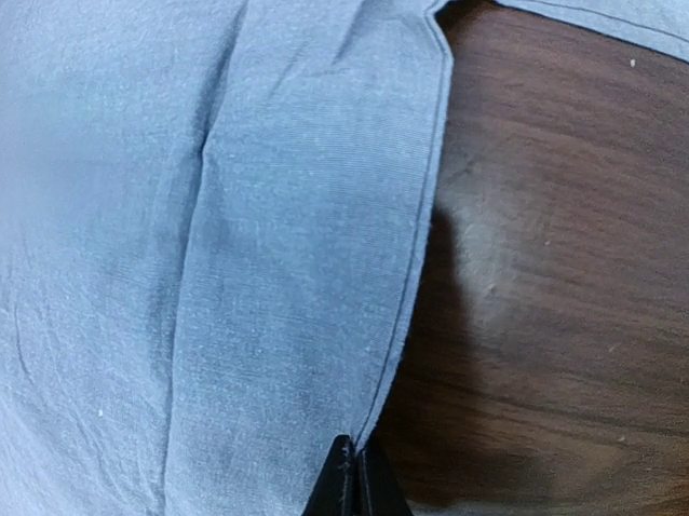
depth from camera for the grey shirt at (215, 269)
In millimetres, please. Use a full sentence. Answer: The distance from the camera to the grey shirt at (215, 269) is 101 mm.
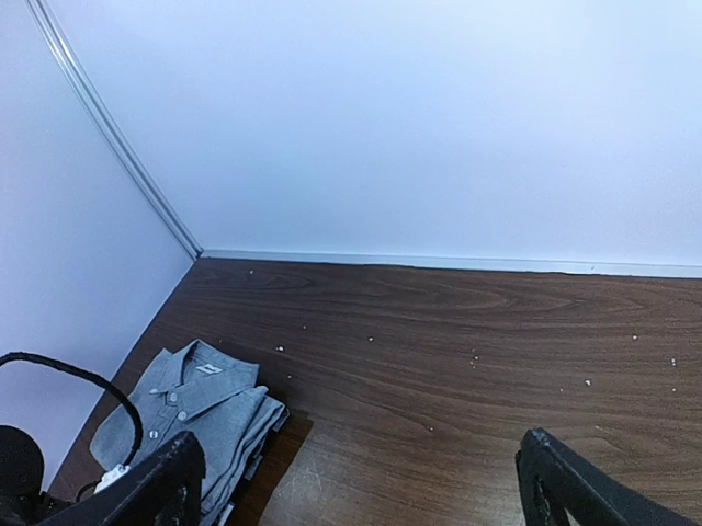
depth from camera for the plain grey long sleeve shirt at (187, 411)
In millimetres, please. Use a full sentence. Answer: The distance from the camera to the plain grey long sleeve shirt at (187, 411) is 401 mm.
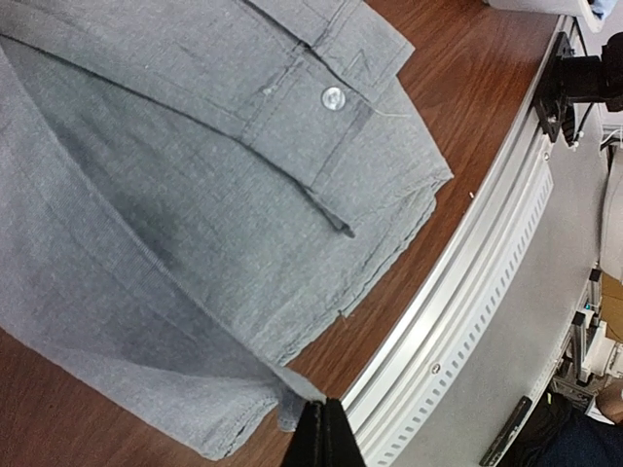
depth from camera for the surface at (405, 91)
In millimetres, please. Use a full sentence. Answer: The distance from the camera to the surface at (405, 91) is 199 mm.
